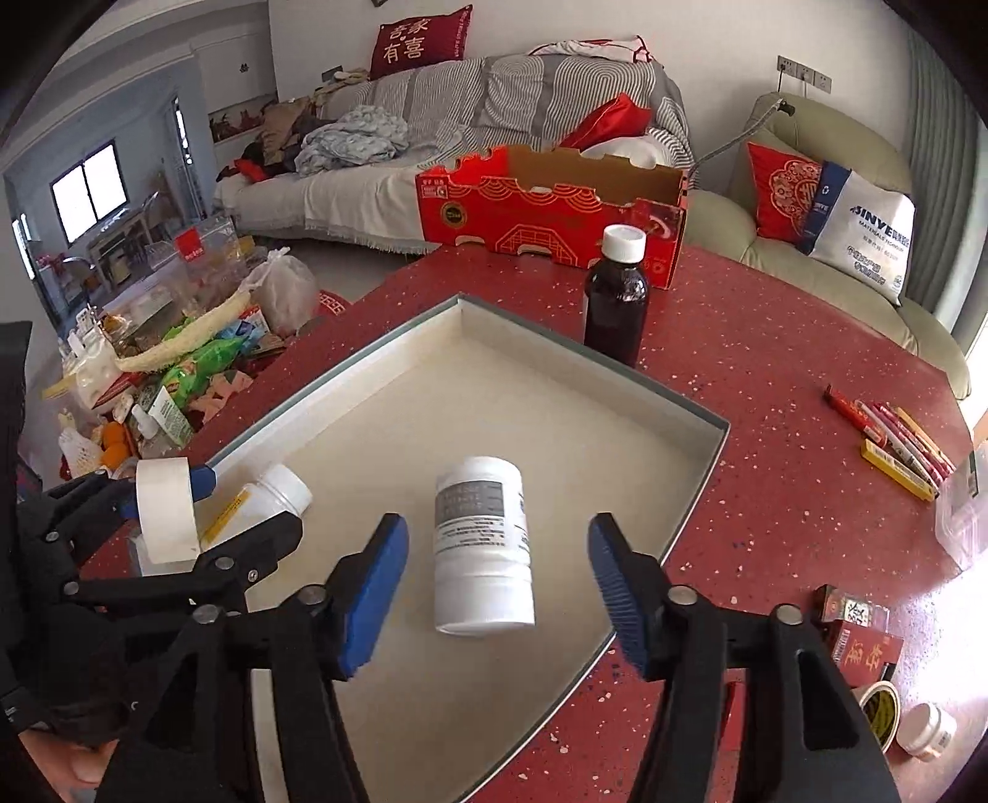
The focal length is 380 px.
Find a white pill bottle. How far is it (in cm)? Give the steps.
Position in the image: (481, 528)
Edges: (434, 546), (528, 545)
Size in the image = √((528 - 434)² + (546 - 545)²) = 94 px
Physical size ≈ 3.6 cm
Distance from the camera = focal length × physical size / size in the image = 380 × 3.6 / 94 = 14.6 cm
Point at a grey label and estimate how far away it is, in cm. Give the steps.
Position in the image: (478, 497)
Edges: (435, 506), (502, 496)
Size in the image = √((502 - 435)² + (506 - 496)²) = 68 px
Physical size ≈ 2.7 cm
Distance from the camera = focal length × physical size / size in the image = 380 × 2.7 / 68 = 15.1 cm
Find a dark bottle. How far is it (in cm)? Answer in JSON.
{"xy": [615, 291], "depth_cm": 20.5}
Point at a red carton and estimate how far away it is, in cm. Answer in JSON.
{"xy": [516, 199], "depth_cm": 33.2}
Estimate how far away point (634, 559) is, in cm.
8.8
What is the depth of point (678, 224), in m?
0.283
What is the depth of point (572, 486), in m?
0.197
